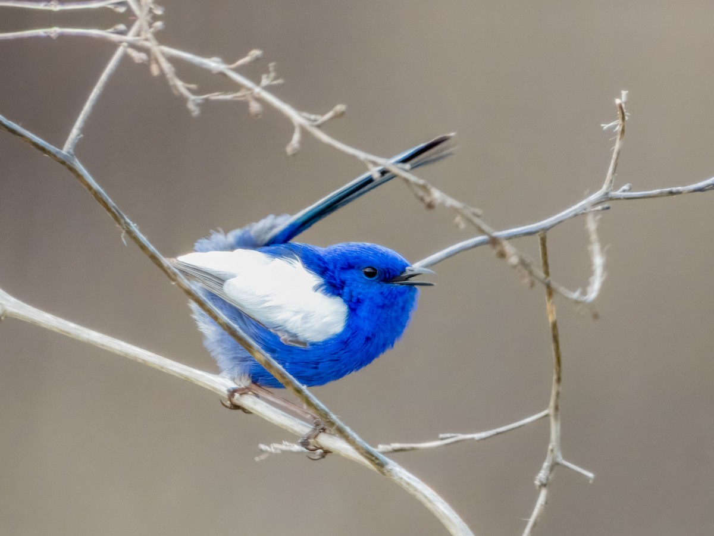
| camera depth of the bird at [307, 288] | 23 cm |
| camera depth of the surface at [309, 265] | 24 cm |
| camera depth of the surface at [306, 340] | 23 cm |
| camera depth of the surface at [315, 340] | 23 cm |
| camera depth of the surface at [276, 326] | 23 cm |
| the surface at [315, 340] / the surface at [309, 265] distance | 2 cm |
